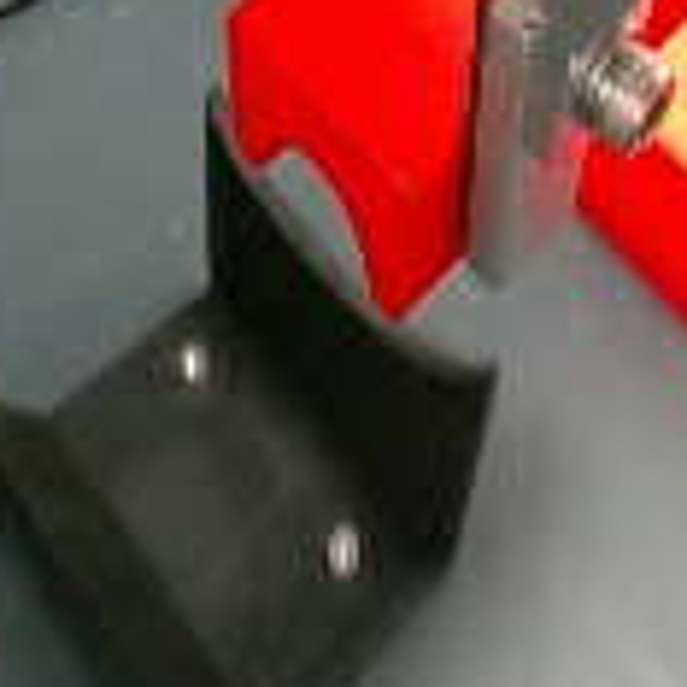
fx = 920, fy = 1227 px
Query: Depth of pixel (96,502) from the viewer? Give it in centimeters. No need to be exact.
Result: approx. 29 cm
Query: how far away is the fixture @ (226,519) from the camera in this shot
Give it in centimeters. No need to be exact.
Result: approx. 29 cm
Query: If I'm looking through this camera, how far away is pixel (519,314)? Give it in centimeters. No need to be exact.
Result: approx. 36 cm
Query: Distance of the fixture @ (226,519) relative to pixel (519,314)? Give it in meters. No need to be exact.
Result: approx. 0.13 m
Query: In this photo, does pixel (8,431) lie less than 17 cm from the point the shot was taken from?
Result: no
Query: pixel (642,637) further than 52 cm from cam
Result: no
